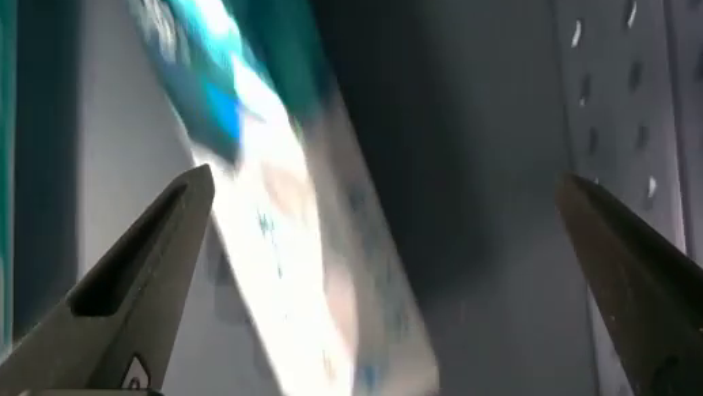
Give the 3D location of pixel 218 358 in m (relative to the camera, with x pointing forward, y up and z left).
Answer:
(0.166, -0.060, 0.050)

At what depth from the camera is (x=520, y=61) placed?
0.20 m

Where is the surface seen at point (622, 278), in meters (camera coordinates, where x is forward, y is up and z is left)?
(0.092, -0.017, -0.057)

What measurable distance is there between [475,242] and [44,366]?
16.5cm

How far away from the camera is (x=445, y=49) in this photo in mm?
190

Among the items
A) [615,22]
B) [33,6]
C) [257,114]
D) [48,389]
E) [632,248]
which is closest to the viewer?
[48,389]

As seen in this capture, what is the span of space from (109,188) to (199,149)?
3.7 cm

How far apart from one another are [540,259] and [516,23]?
108mm

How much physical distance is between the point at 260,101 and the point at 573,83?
0.500ft

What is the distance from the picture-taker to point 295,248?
0.400ft

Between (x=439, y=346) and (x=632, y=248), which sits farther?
(x=439, y=346)

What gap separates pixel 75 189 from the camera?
0.483 ft

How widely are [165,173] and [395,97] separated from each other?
0.10 m

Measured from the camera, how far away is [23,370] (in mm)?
67

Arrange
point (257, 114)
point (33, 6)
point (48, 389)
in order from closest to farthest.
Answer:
point (48, 389) < point (257, 114) < point (33, 6)

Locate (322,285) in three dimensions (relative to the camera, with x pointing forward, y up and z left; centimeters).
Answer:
(12.0, -2.4, 0.8)

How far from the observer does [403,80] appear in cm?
18.7

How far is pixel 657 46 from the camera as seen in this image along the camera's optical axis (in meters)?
0.16

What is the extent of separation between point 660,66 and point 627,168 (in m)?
0.04

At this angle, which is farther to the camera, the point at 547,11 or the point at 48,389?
the point at 547,11

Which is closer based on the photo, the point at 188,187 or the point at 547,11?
the point at 188,187

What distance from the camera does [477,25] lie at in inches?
7.57

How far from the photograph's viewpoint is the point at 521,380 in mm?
208
